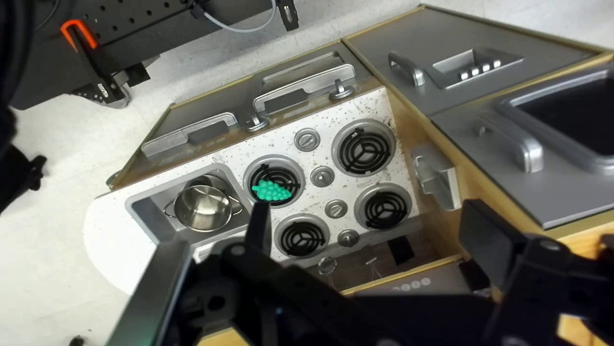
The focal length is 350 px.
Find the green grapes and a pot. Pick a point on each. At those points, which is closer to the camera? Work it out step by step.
Green grapes: at (271, 190), depth ≈ 71.4 cm
Pot: at (203, 207), depth ≈ 80.6 cm
Depths: 71.4 < 80.6
Closer to the camera: green grapes
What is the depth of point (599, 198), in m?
0.31
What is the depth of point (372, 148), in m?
0.72
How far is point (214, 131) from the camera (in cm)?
81.1
